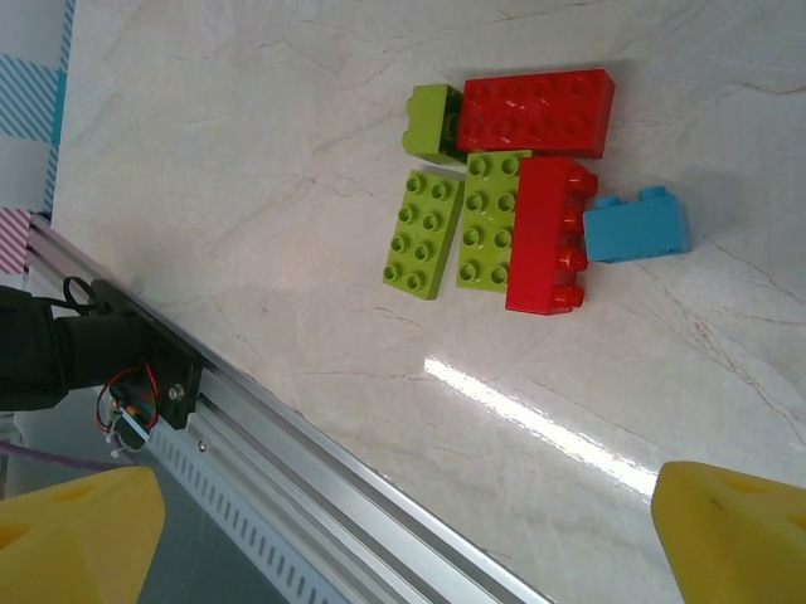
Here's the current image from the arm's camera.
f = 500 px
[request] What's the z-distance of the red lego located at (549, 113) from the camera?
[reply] 207 millimetres
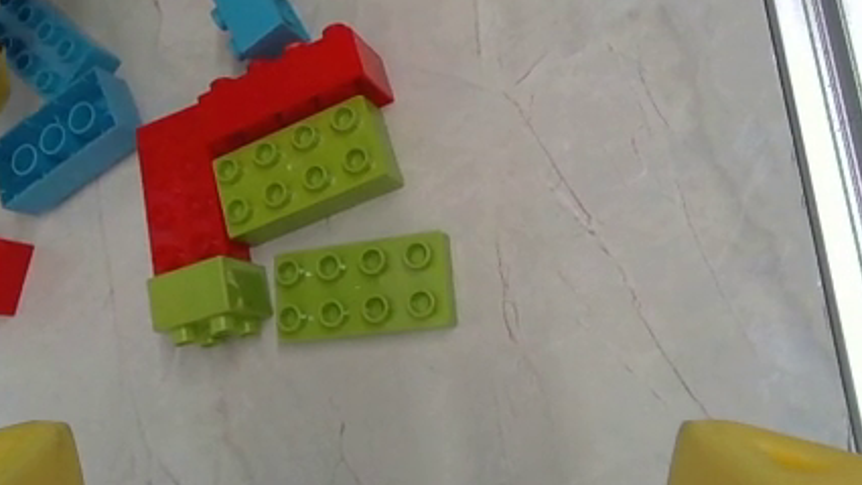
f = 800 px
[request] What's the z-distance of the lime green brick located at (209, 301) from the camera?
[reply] 268 millimetres
